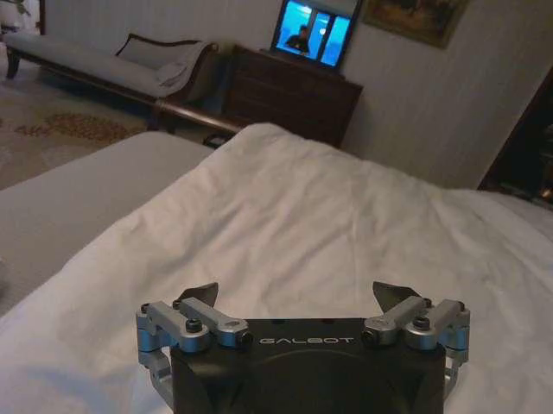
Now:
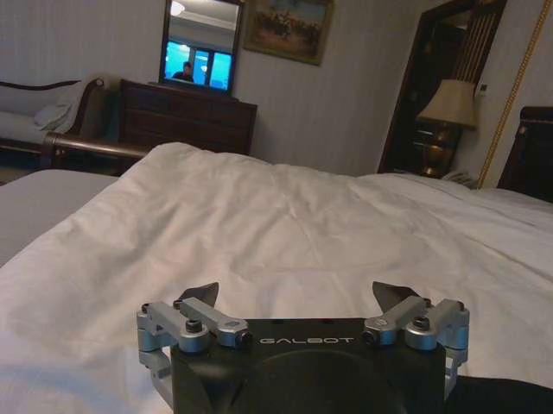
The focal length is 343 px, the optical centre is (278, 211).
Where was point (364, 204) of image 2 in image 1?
[440, 233]
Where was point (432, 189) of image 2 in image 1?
[533, 228]
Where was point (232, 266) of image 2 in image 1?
[265, 291]
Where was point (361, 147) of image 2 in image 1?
[471, 148]
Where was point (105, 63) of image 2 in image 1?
[225, 26]
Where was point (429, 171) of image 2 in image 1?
[545, 193]
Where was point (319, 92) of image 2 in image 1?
[436, 79]
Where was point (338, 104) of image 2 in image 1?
[455, 96]
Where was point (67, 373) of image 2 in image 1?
[86, 382]
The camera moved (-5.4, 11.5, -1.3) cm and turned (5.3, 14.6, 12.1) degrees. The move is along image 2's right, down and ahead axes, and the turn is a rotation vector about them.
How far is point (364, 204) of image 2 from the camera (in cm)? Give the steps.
Match in image 1: (440, 233)
Lens distortion: small
Without the rotation = (440, 233) rotated by (-5.3, -14.6, -12.1) degrees = (348, 239)
Disparity in y = 239 - 204 = 35 px
Pixels from centre = 239 - 211 = 28 px
Depth = (focal length * move down - pixels from centre * move ahead) / disparity = (343 * 11.5 - 28 * (-1.3)) / 35 = (3944.5 - (-36.4)) / 35 = 3980.9 / 35 = 113.7 cm
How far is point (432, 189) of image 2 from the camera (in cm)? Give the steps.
Match in image 1: (533, 228)
Lens distortion: small
Without the rotation = (533, 228) rotated by (-5.3, -14.6, -12.1) degrees = (419, 217)
Disparity in y = 217 - 189 = 28 px
Pixels from centre = 217 - 211 = 6 px
Depth = (focal length * move down - pixels from centre * move ahead) / disparity = (343 * 11.5 - 6 * (-1.3)) / 28 = (3944.5 - (-7.8)) / 28 = 3952.3 / 28 = 141.2 cm
